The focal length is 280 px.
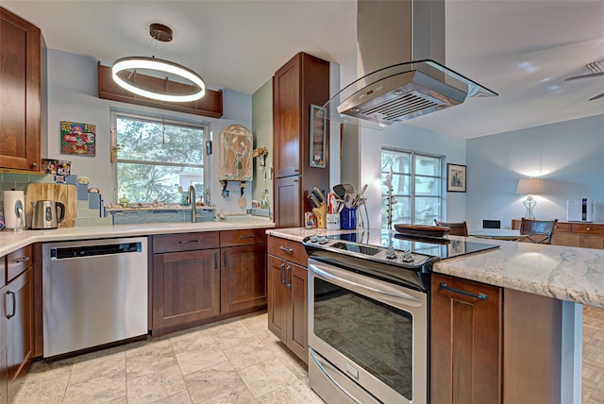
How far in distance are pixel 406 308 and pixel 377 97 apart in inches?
44.5

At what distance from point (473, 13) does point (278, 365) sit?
2.93m

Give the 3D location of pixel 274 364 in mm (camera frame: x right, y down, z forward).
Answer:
(-199, 1163, 1975)

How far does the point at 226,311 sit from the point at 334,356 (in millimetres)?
1419

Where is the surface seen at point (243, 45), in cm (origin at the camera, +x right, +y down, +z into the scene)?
(-51, -139, 245)

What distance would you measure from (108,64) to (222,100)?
44.3 inches

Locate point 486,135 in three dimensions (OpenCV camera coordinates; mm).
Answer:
(3815, -1376, 5715)

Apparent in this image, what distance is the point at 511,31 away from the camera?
7.44ft

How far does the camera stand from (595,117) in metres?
4.38

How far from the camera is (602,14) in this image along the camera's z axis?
2033mm

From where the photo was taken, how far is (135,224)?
2824 mm

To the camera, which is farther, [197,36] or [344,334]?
[197,36]

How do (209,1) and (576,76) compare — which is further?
(576,76)

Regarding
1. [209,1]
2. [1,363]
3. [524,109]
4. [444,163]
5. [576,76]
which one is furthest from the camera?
[444,163]

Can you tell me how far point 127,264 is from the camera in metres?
2.18

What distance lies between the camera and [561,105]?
3943 millimetres

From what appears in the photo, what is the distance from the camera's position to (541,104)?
12.8 ft

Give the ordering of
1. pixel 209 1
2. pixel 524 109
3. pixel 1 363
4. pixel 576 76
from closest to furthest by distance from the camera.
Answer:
pixel 1 363 → pixel 209 1 → pixel 576 76 → pixel 524 109

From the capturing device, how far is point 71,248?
1994 mm

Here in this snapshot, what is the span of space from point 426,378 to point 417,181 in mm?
4730

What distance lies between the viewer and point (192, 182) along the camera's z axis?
3.27m

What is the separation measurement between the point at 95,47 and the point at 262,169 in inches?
74.4

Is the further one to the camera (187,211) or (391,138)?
(391,138)
